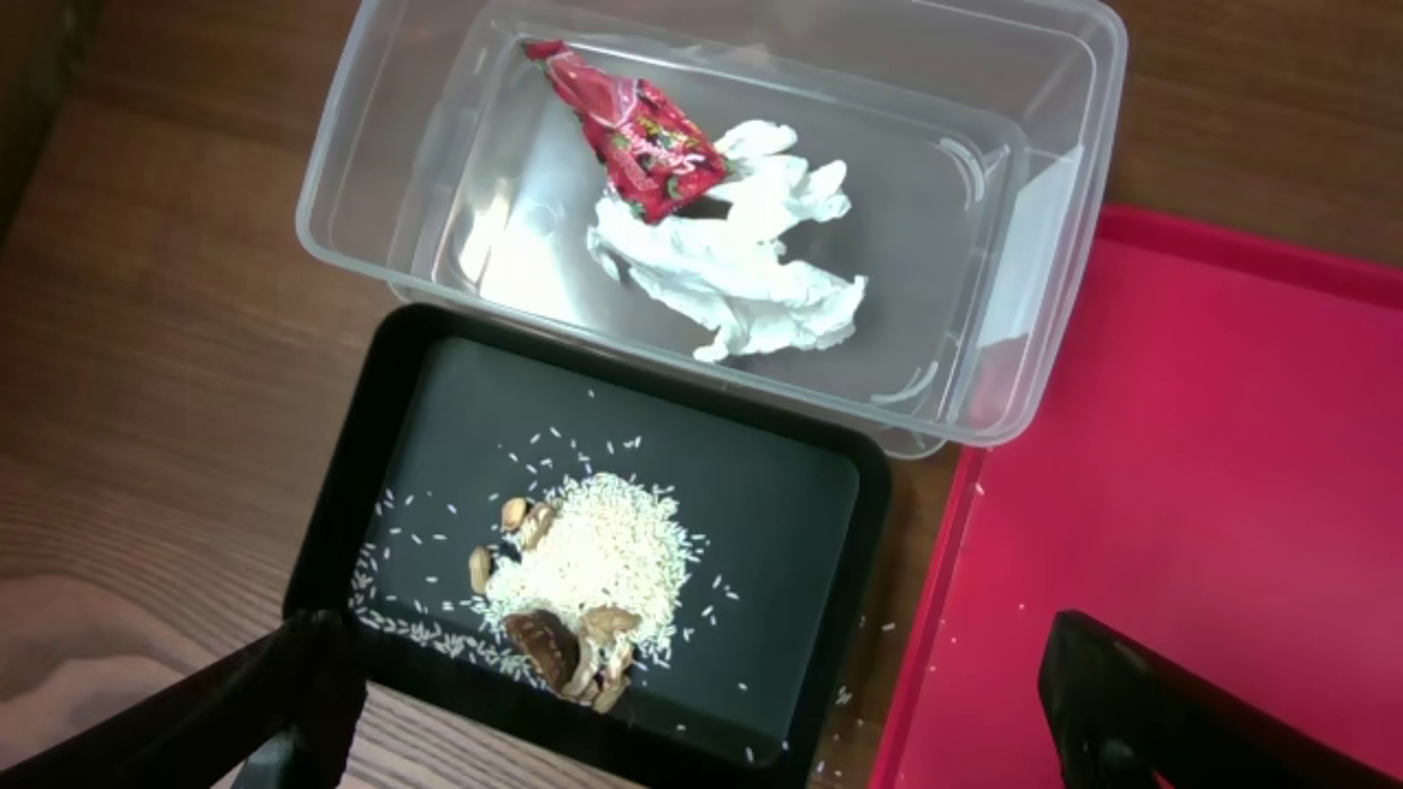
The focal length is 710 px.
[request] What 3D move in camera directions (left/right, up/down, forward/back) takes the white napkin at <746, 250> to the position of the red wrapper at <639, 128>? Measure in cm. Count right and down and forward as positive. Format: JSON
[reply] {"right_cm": -5.5, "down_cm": -7.1, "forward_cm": 3.1}
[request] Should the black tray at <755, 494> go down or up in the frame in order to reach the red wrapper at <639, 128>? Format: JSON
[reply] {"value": "up"}
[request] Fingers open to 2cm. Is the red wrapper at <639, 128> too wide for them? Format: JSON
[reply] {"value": true}
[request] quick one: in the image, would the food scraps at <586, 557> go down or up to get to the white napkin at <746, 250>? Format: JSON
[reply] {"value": "up"}
